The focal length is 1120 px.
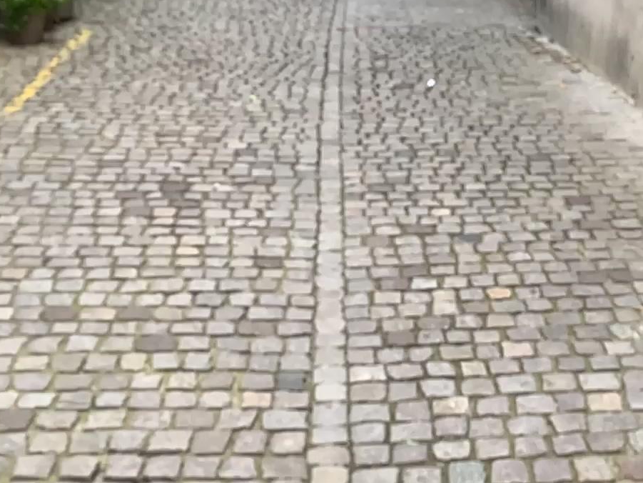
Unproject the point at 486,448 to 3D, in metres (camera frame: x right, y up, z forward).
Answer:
(0.40, -0.49, 2.71)

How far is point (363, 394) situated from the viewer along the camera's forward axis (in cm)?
300

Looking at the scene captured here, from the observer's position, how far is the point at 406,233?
409cm

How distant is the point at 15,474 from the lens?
8.77ft

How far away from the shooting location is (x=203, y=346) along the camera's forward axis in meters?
3.28

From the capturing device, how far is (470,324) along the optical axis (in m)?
3.34

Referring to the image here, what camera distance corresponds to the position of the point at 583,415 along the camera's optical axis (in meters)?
2.81

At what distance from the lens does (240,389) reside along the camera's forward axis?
3043 millimetres

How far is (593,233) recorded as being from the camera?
4.01 meters

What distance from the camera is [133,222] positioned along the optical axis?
4.25m

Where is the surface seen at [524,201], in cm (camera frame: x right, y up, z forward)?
(80, 16, 439)
